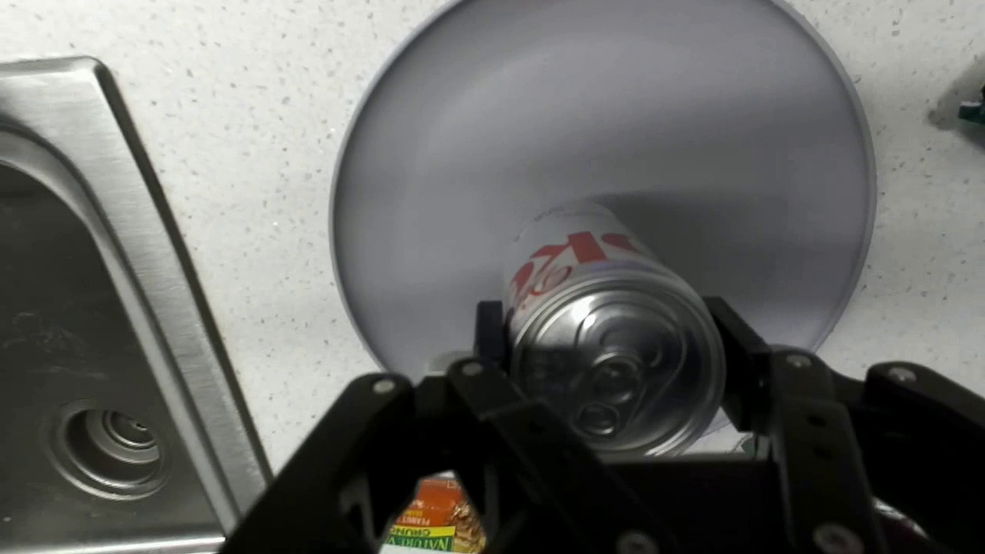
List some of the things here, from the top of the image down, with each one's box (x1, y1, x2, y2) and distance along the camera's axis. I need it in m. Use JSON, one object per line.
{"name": "gray round plate", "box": [331, 0, 875, 378], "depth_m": 0.269}
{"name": "stainless steel sink", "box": [0, 58, 271, 554], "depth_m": 0.363}
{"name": "granola bar wrapper", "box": [382, 476, 486, 553], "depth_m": 0.341}

